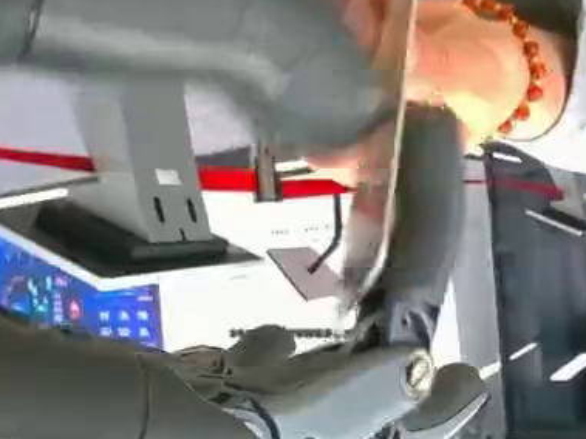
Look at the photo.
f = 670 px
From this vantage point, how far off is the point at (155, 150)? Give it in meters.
1.25
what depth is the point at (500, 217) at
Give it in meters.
6.19
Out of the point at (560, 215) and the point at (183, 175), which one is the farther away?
point at (560, 215)
